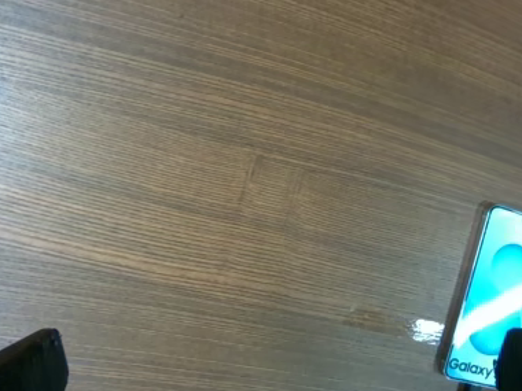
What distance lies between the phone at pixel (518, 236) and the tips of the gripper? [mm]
333
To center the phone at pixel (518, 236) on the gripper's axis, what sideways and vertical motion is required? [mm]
right by 193 / down by 119
